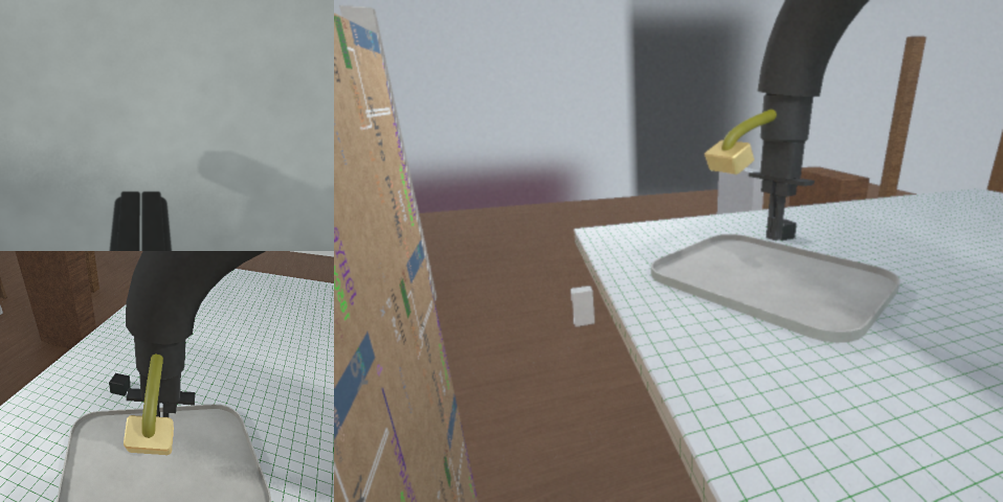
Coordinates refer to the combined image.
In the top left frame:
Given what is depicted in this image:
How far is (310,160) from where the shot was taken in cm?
20.6

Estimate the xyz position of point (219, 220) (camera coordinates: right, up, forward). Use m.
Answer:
(0.033, -0.061, 0.224)

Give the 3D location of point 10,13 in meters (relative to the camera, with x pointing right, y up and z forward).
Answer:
(-0.075, 0.054, 0.158)

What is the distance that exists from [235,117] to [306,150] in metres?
0.05

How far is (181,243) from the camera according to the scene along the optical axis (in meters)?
0.23

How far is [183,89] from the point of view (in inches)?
7.14

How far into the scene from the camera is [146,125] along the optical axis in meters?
0.19

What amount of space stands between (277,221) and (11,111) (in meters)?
0.18

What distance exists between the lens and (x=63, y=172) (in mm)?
201

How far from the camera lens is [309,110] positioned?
0.19 meters

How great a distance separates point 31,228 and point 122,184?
0.07m

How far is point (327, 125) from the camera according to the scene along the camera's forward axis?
0.644 ft

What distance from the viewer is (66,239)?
22.4 centimetres
